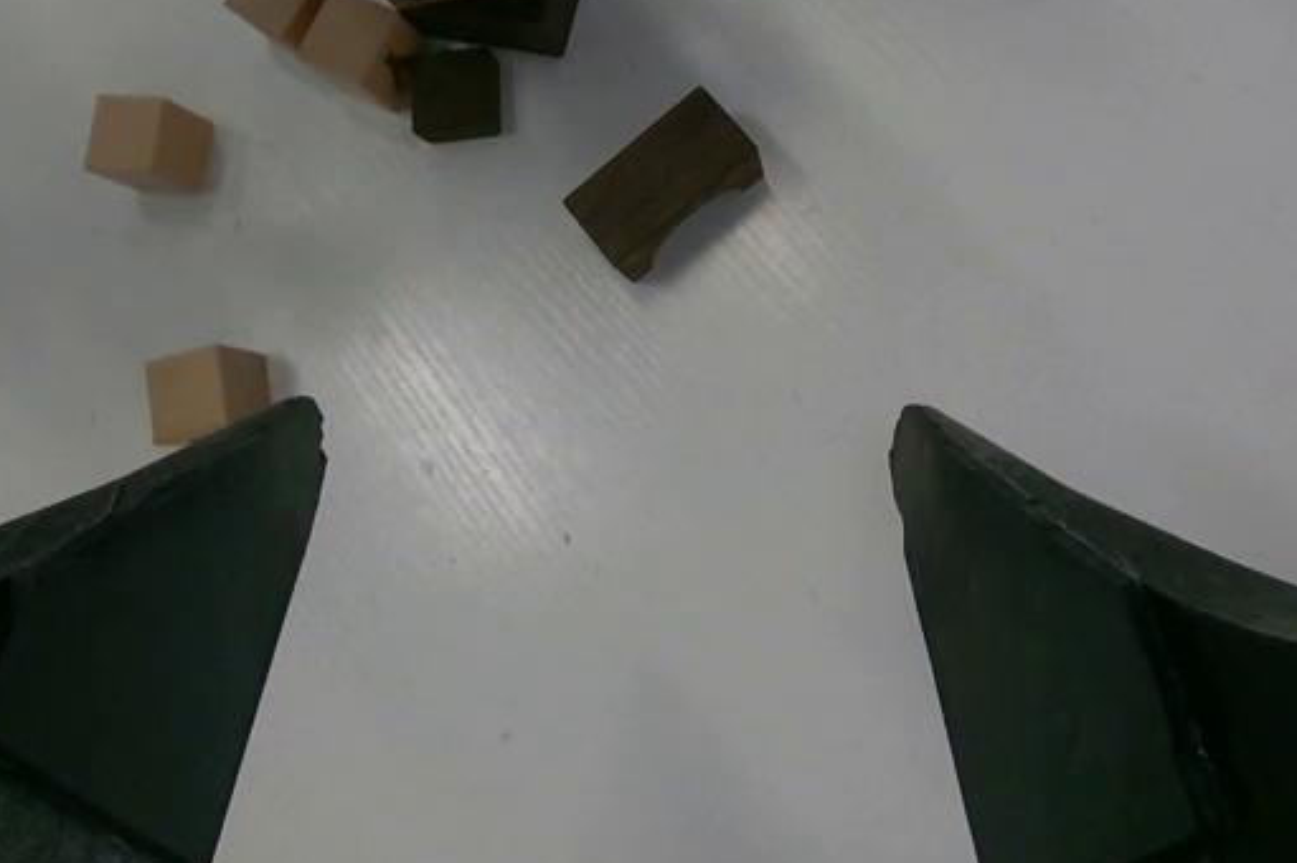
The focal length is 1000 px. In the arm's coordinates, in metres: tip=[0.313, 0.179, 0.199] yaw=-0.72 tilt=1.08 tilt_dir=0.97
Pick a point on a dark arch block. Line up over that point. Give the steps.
Dark arch block: at (668, 184)
Going straight down, the gripper lands at: (745, 466)
Error right in the image ≈ -0.020 m
Error up in the image ≈ 0.088 m
Image right, in the arm's axes = (cos(yaw), sin(yaw)) = (cos(-0.72), sin(-0.72)) = (0.752, -0.659)
Image up, in the arm's axes = (-sin(yaw), cos(yaw)) = (0.659, 0.752)
Move = error right * image right + error up * image up = -0.020 * (0.752, -0.659) + 0.088 * (0.659, 0.752) = (0.043, 0.079) m
New position = tip + move = (0.313, 0.179) + (0.043, 0.079) = (0.356, 0.258) m
Length of the move = sqrt(0.043^2 + 0.079^2) = 0.090 m
Lined up before moving (within 0.02 m)? 0.090 >= 0.02, so no
